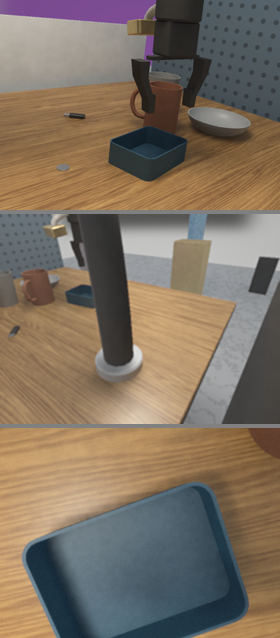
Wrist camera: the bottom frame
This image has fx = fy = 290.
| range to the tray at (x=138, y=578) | 0.21 m |
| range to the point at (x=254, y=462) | 0.20 m |
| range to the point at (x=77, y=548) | 0.20 m |
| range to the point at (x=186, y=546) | 0.20 m |
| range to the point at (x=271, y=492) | 0.20 m |
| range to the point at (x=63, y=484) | 0.20 m |
